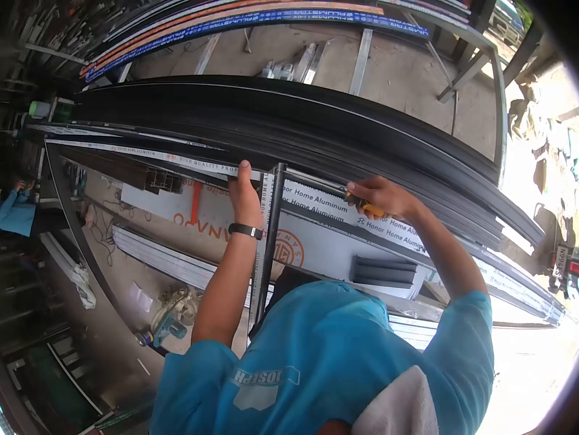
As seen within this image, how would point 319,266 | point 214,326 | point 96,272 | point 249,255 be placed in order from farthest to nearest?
point 96,272
point 319,266
point 249,255
point 214,326

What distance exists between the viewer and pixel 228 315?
1.203 ft

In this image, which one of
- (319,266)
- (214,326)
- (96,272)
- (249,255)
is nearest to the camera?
(214,326)

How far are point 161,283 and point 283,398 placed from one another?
1.904 m

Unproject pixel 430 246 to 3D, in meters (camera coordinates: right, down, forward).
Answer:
(0.259, 0.049, 0.346)

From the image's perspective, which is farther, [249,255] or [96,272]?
[96,272]

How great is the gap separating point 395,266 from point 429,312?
0.791 feet

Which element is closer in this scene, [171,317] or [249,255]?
[249,255]

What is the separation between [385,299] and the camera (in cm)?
60.6

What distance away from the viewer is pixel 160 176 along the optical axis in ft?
2.069

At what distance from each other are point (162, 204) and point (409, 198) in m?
0.789

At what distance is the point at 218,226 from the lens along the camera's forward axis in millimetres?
716

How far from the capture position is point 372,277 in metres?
0.602

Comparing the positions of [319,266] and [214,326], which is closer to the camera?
[214,326]

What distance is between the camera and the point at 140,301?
1.672 m

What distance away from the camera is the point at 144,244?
1577 mm

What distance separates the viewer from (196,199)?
27.47 inches

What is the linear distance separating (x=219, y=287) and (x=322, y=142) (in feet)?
1.358

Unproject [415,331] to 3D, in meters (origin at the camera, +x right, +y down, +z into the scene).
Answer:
(0.848, 0.719, 1.148)

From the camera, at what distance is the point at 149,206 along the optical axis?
0.747 meters

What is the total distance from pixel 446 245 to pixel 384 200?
14.1 centimetres

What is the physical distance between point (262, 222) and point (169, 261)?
56.31 inches

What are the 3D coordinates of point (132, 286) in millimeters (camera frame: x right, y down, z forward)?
(-1492, 670, 1682)
